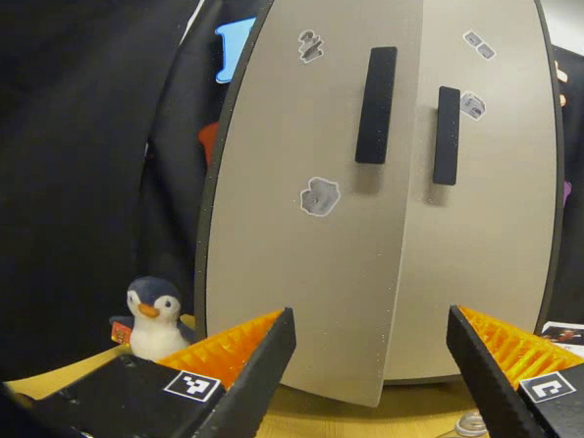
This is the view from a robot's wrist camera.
how far away is the toy penguin @ (155,316) from the camera in this shot -> Depth: 63.9 centimeters.
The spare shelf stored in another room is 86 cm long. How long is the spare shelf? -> 86 cm
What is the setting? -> A grey cabinet with two doors stands on a yellowish wooden surface in front of a black cloth backdrop.
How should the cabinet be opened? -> Grip one of the dark vertical handles and pull the door gently outward.
How far into the scene is the surface at (557,374), counting from the camera? -> Approximately 6.0 centimeters.
what is distance of the surface at (527,250) to the camera -> Close to 42.1 centimeters.
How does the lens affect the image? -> Wide-angle distortion, with straight edges looking curved
